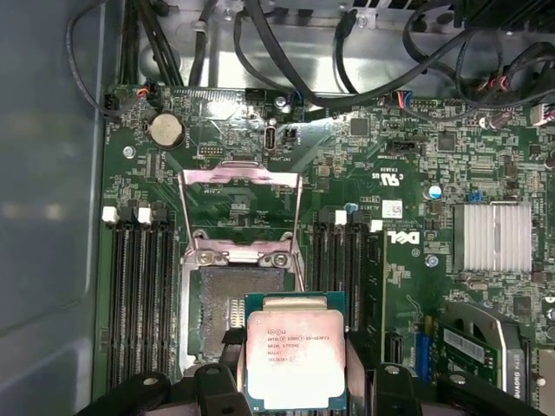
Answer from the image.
the finned heatsink at (x=493, y=237) breadth ... 48 millimetres
the finned heatsink at (x=493, y=237) or the cpu at (x=295, y=355) in front ... the cpu
the motherboard at (x=408, y=191) to the cpu at (x=295, y=355) straight line ... 132 millimetres
the motherboard at (x=408, y=191) camera distance ... 223 millimetres
